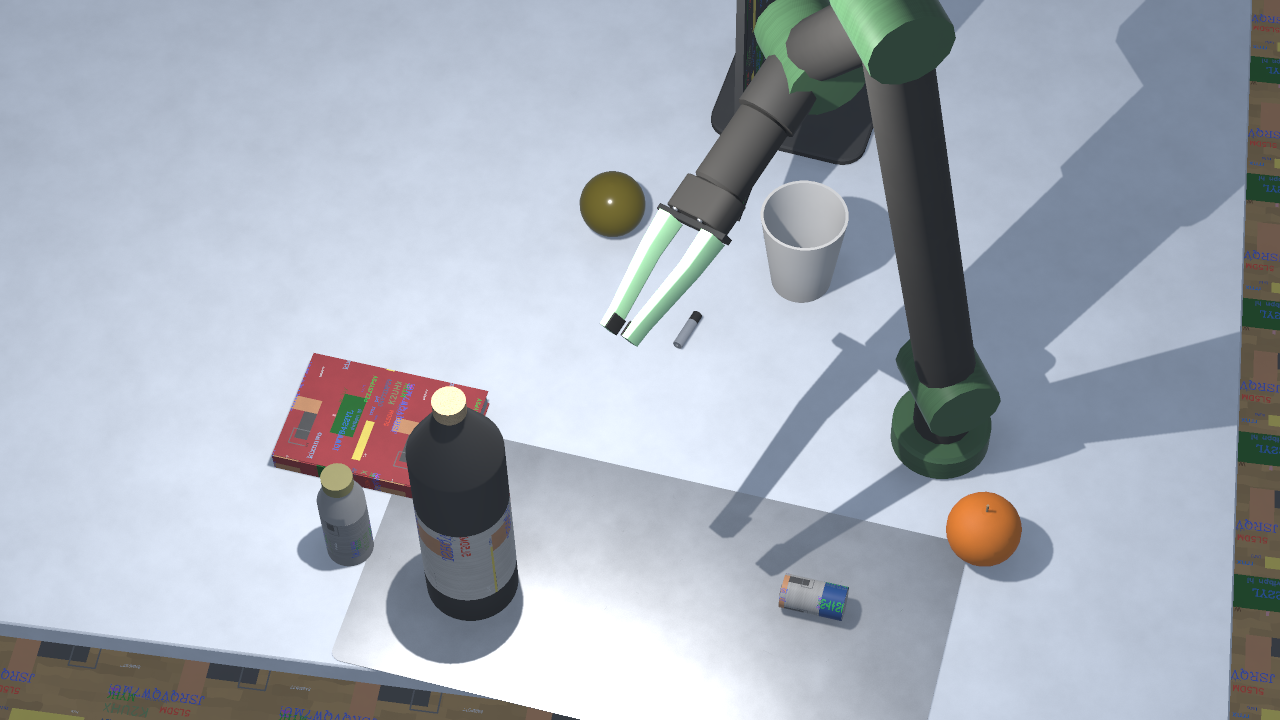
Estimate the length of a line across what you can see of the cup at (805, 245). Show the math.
Physical size ~ 12.4 cm
Edge pixels: (805, 181), (805, 302)
Size in pixels = 302 - 181 = 121 px
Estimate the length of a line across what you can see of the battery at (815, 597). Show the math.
Physical size ~ 6.3 cm
Edge pixels: (780, 589), (845, 604)
Size in pixels = sqrt((845 - 780)**2 + (604 - 589)**2) = 67 px
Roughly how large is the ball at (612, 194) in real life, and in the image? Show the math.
Physical size ~ 6.7 cm
Edge pixels: (612, 171), (612, 236)
Size in pixels = 236 - 171 = 65 px
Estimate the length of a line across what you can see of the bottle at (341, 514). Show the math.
Physical size ~ 4.5 cm
Edge pixels: (320, 519), (367, 509)
Size in pixels = sqrt((367 - 320)**2 + (519 - 509)**2) = 48 px
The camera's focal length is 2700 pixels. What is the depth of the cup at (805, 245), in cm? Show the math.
Distance from the camera = focal length * physical size / size in pixels = 2700 * 12.4 / 121 = 276.7 cm
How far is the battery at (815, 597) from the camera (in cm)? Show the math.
Distance from the camera = focal length * physical size / size in pixels = 2700 * 6.3 / 67 = 253.9 cm
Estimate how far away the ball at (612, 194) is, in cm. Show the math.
Distance from the camera = focal length * physical size / size in pixels = 2700 * 6.7 / 65 = 278.3 cm
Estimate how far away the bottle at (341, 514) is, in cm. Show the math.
Distance from the camera = focal length * physical size / size in pixels = 2700 * 4.5 / 48 = 253.1 cm
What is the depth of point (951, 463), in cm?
261.0
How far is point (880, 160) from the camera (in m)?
2.25
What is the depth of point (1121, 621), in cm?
254.4
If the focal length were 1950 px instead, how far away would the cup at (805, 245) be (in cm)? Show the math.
Distance from the camera = focal length * physical size / size in pixels = 1950 * 12.4 / 121 = 199.8 cm
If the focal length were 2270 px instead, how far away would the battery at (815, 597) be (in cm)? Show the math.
Distance from the camera = focal length * physical size / size in pixels = 2270 * 6.3 / 67 = 213.4 cm
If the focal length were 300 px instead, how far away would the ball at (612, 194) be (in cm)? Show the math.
Distance from the camera = focal length * physical size / size in pixels = 300 * 6.7 / 65 = 30.9 cm
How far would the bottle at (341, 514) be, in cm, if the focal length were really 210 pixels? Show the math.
Distance from the camera = focal length * physical size / size in pixels = 210 * 4.5 / 48 = 19.7 cm
